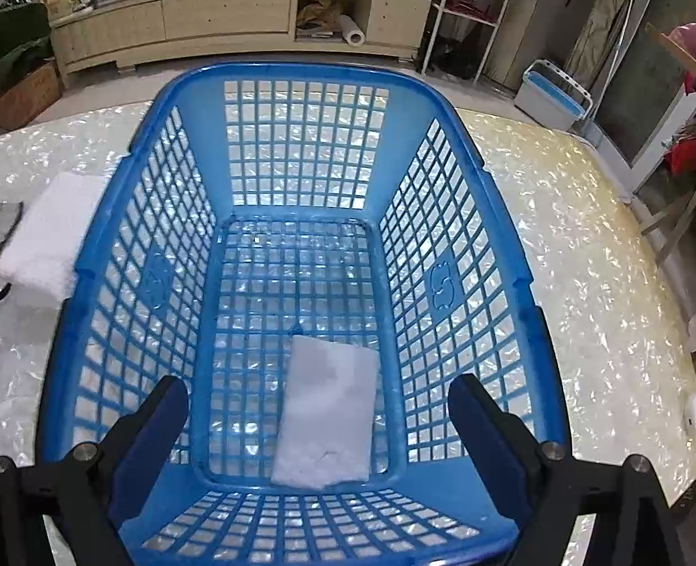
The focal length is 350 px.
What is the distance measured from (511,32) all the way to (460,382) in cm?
177.3

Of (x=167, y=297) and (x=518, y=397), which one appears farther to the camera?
(x=167, y=297)

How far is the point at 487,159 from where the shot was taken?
1.255 ft

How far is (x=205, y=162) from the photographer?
0.214 meters

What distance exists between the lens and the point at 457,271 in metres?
0.176

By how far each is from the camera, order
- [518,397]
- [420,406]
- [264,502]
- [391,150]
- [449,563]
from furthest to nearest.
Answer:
[391,150], [420,406], [264,502], [518,397], [449,563]

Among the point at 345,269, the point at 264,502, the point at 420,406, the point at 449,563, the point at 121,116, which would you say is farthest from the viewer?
the point at 121,116

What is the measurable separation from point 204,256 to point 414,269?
146 millimetres

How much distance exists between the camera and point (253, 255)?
259 mm

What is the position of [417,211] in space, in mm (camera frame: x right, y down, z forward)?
(46, -47, 223)

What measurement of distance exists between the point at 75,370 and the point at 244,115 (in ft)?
0.617

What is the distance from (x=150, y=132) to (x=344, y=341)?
0.177 m

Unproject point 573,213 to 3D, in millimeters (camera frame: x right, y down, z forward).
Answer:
(289, -87, 369)

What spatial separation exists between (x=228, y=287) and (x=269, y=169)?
3.69 inches

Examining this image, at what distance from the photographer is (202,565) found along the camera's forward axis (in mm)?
65

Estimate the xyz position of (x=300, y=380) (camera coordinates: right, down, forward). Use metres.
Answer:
(-0.027, 0.057, 0.196)

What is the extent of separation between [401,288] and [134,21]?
1517 millimetres

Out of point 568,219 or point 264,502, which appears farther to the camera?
point 568,219

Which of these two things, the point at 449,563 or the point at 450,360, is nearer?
the point at 449,563

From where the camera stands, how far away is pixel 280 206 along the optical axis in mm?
276

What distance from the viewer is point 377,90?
20.5 cm

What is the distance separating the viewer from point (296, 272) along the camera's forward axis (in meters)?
0.258

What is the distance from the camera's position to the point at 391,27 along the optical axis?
3.941 feet
